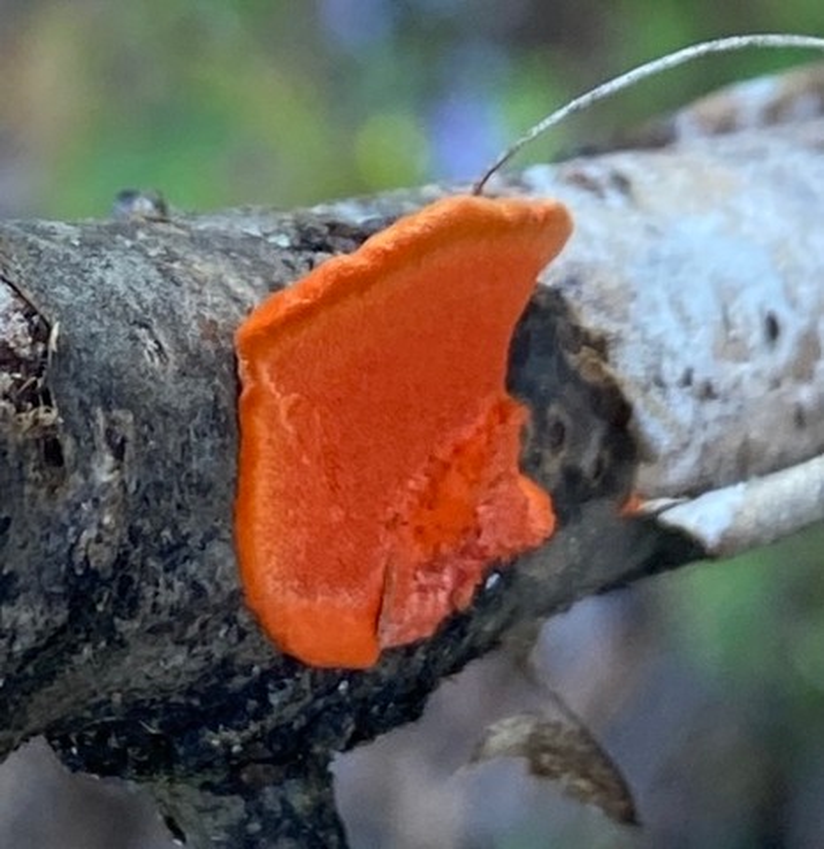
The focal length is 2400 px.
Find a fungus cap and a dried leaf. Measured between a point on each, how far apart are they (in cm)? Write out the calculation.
Fungus cap: pixel (388, 430), depth ≈ 20.8 cm
Dried leaf: pixel (563, 759), depth ≈ 25.9 cm
Gap in the image plane ≈ 4.0 cm
Depth gap = 25.9 − 20.8 = 5.1 cm
Total distance = √(gap in the image plane² + depth gap²) = √(4.0² + 5.1²) = 6.5 cm
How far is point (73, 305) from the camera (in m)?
0.196
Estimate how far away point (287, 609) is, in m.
0.206
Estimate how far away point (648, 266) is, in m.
0.259
